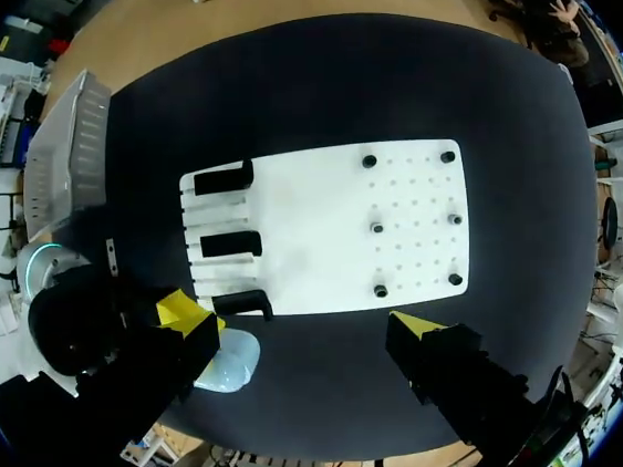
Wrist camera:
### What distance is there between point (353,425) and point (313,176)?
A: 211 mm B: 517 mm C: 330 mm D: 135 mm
C

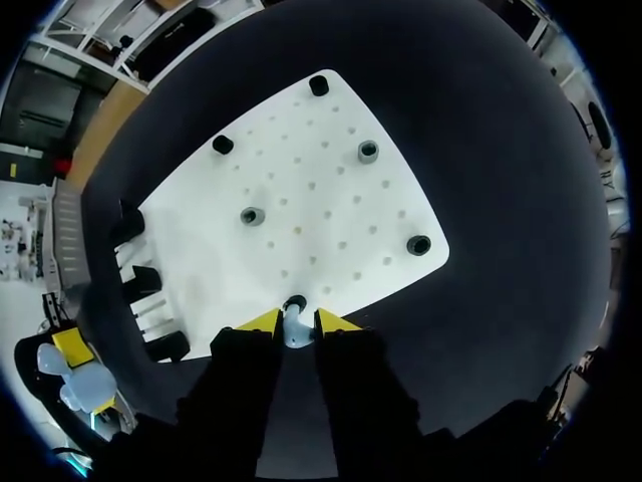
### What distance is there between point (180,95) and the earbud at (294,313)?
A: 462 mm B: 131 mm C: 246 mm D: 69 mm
C

